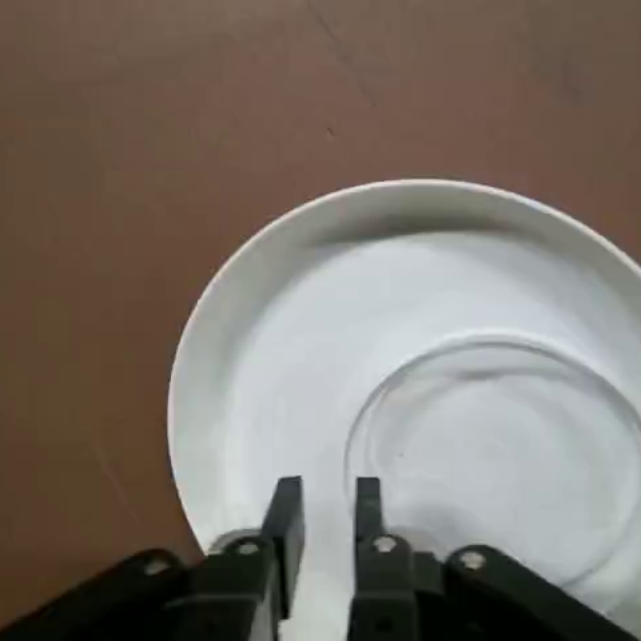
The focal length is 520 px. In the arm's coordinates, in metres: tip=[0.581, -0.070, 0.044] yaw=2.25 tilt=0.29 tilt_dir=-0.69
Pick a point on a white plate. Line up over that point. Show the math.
White plate: at (377, 274)
Spot straight below the gripper: (366, 451)
Gap right in the picture ≈ 0.004 m
Gap up in the picture ≈ 0.066 m
Picture right, in the arm's axes = (cos(yaw), sin(yaw)) = (cos(2.25), sin(2.25)) = (-0.628, 0.778)
Picture up, in the arm's axes = (-sin(yaw), cos(yaw)) = (-0.778, -0.628)
Move = gap right · picture right + gap up · picture up = 0.004 · (-0.628, 0.778) + 0.066 · (-0.778, -0.628) = (-0.054, -0.038) m
New position = tip + move = (0.581, -0.070) + (-0.054, -0.038) = (0.527, -0.108) m
Distance to move = √((-0.054)² + (-0.038)²) = 0.066 m
Lined up before moving (within 0.02 m)? 0.066 ≥ 0.02, so no
